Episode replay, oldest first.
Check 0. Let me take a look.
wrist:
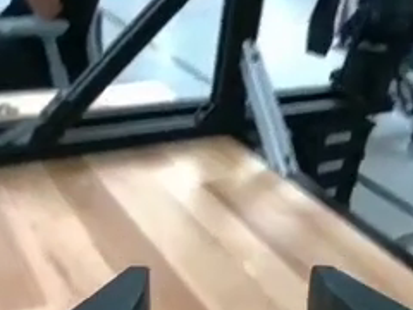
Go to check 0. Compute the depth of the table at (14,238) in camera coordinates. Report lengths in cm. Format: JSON {"result_cm": 42.8}
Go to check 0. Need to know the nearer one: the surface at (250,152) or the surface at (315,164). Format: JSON {"result": "surface at (250,152)"}
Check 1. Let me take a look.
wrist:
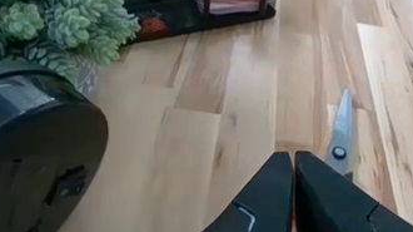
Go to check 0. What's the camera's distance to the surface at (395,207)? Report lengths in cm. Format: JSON {"result_cm": 245.7}
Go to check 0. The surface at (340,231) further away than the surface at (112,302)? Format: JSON {"result": true}
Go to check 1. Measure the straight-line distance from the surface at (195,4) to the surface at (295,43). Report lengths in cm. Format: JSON {"result_cm": 10.6}
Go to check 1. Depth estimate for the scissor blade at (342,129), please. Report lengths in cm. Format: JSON {"result_cm": 31.9}
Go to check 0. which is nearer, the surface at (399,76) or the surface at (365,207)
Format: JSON {"result": "surface at (399,76)"}
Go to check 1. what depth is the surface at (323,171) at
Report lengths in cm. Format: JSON {"result_cm": 8.7}
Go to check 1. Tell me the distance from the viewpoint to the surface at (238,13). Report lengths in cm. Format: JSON {"result_cm": 41.0}
